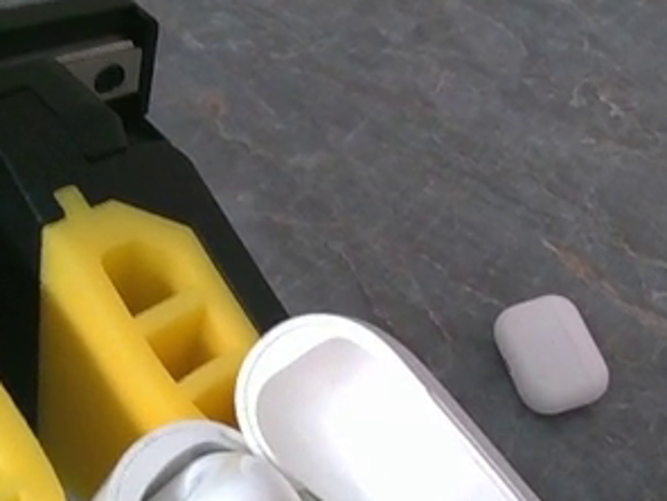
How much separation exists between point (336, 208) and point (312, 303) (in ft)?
0.21

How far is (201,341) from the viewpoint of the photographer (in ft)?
0.42

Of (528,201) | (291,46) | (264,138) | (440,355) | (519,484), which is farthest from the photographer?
(291,46)

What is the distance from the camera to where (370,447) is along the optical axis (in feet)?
0.33

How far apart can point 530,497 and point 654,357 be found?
0.36 metres

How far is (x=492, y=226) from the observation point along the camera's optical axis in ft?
1.59

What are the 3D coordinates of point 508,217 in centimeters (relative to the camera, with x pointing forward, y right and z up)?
(48.7, 9.8, 1.8)

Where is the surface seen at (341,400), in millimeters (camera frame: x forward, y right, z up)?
(103, 1, -18)

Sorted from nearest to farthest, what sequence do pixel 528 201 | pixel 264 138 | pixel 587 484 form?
pixel 587 484 → pixel 528 201 → pixel 264 138

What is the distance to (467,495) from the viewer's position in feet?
0.32

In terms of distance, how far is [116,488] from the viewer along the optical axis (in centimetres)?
9.9

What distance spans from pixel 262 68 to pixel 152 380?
18.44 inches

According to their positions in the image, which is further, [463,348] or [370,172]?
[370,172]

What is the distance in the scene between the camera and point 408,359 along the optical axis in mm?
102

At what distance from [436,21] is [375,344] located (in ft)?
1.71

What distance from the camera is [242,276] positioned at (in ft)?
0.43

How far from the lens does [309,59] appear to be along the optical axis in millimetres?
572

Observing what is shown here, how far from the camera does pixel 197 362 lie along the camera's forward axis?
0.13 metres

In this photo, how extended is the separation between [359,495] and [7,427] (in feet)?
0.14

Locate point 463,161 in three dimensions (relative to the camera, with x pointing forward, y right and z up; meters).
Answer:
(0.515, 0.077, 0.052)

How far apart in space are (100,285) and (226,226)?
0.02 metres

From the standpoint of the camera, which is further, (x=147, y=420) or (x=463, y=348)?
(x=463, y=348)

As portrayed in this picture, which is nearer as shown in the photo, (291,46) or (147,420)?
(147,420)
